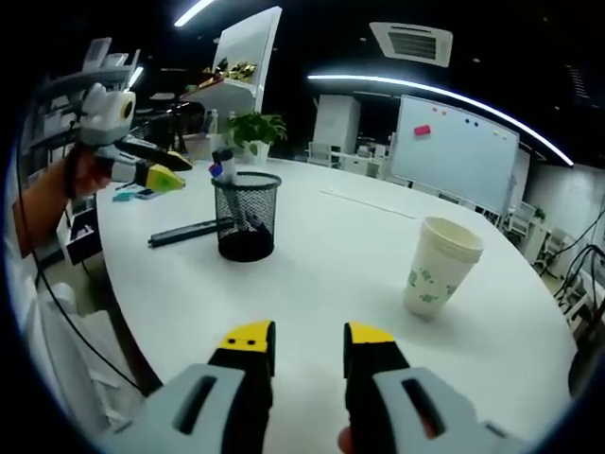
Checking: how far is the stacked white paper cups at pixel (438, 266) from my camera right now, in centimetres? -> 15.3 centimetres
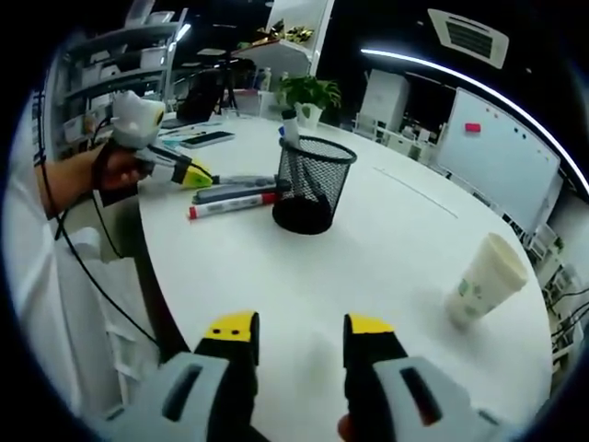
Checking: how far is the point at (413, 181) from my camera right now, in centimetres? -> 54.2 centimetres
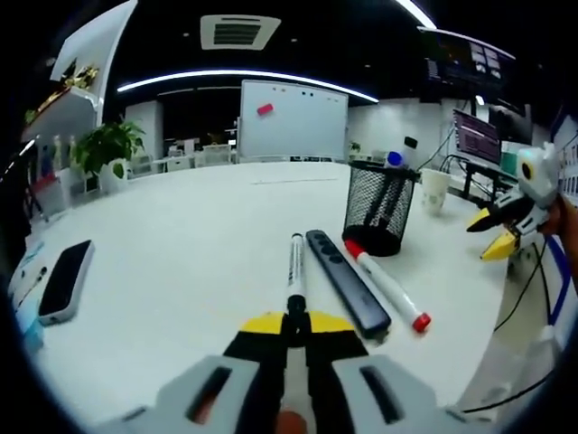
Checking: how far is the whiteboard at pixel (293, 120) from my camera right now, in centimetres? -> 129.3 centimetres
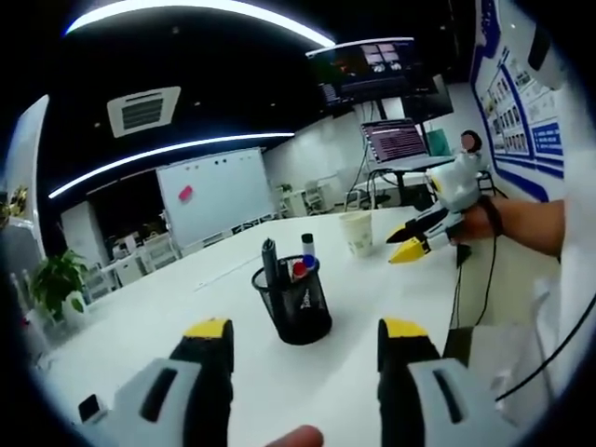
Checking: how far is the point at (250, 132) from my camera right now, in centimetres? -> 454.9 centimetres
